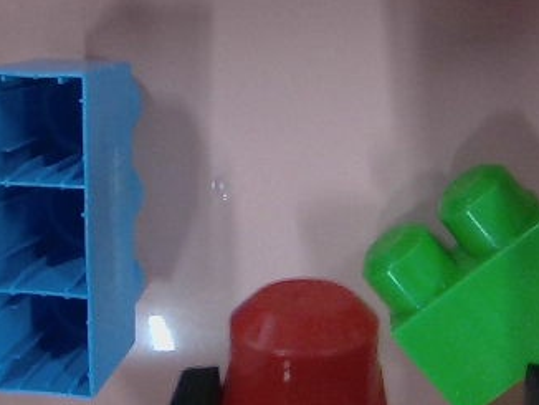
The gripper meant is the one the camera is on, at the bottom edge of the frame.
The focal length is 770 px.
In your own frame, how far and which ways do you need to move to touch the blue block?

0.084 m left, 0.035 m up, 0.060 m forward

